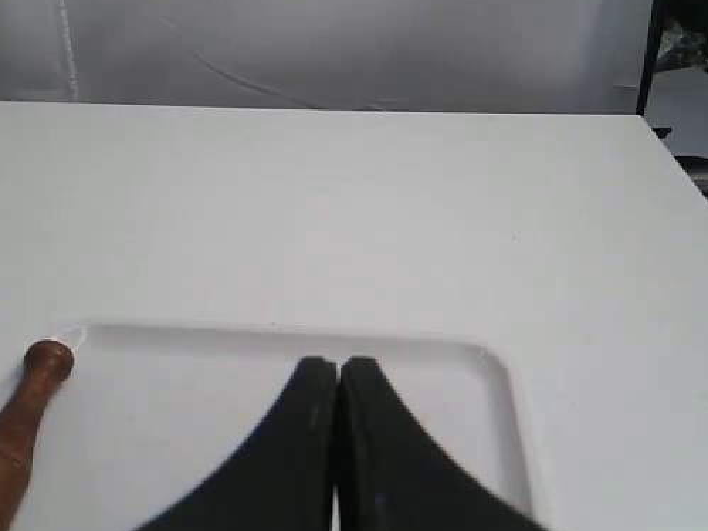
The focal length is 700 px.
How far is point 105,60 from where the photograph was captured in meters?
0.77

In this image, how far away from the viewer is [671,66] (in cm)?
131.2

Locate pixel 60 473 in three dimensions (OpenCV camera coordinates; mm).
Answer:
(-137, 97, 325)

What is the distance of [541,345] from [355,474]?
13.68 inches

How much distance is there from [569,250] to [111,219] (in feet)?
1.09

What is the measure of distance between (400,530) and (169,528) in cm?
2.1

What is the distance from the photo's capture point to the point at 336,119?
68.5 cm

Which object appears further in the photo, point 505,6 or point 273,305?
point 505,6

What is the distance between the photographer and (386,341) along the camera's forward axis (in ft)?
1.33

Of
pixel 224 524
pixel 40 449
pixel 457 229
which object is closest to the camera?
pixel 224 524

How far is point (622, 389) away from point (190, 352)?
9.36 inches

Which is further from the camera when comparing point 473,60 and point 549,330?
point 473,60

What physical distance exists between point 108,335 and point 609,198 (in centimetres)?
39.4

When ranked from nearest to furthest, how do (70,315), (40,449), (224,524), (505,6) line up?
1. (224,524)
2. (40,449)
3. (70,315)
4. (505,6)

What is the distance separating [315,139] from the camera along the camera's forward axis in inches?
25.41

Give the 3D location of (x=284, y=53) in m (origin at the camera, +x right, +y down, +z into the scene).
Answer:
(-0.076, -0.232, 0.759)

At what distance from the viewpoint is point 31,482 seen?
0.32 m

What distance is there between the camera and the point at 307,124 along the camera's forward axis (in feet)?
2.21

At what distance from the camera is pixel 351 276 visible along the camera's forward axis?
1.525 feet

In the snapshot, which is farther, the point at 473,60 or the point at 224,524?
the point at 473,60

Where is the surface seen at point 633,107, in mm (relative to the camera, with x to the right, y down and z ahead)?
(318, -180, 811)

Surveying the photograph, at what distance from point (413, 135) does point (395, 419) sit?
584 millimetres

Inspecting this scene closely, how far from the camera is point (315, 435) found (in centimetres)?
8.8
